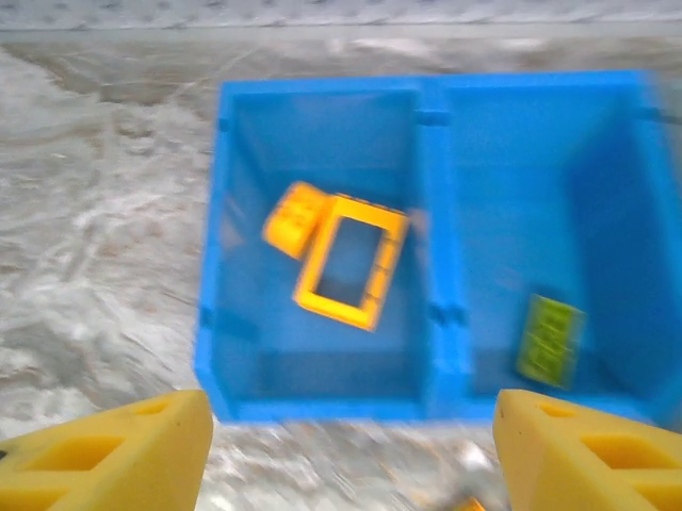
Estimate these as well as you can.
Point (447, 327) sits 24.7 cm from the camera.
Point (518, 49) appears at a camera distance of 44.5 cm.
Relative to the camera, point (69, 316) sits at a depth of 37.1 cm.
